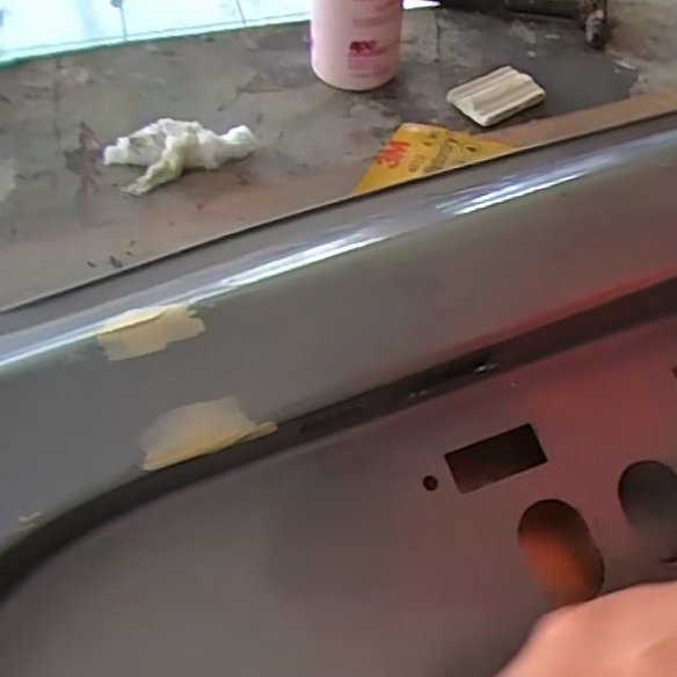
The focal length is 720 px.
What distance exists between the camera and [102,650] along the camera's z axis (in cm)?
34.6

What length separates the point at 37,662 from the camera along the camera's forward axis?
0.34m

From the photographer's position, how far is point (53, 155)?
23.00 inches

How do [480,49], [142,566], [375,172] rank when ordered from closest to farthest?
1. [142,566]
2. [375,172]
3. [480,49]

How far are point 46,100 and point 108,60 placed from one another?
0.07 meters

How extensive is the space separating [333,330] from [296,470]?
0.08 metres

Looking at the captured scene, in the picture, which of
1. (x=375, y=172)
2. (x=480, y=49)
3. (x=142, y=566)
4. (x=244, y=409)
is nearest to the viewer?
(x=244, y=409)

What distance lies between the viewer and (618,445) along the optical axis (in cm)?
37.8

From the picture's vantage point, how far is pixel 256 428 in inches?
12.61

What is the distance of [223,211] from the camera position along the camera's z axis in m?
0.53

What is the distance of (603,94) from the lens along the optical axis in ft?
2.05

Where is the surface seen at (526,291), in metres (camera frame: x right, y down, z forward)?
(0.090, -0.022, 0.345)

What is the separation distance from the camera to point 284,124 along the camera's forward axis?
0.61 meters

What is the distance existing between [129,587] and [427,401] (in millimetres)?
175

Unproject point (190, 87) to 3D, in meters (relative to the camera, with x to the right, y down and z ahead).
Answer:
(-0.130, -0.220, 0.632)

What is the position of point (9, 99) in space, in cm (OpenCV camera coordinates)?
(-28.7, -20.9, 62.9)

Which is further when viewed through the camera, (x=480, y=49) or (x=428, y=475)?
(x=480, y=49)

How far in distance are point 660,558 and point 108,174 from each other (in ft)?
1.55

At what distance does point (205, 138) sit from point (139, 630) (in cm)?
36.4

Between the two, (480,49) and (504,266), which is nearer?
(504,266)

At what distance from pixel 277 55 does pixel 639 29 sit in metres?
0.35

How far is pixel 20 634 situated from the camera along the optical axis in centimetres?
33.8

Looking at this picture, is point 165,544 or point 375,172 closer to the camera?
point 165,544
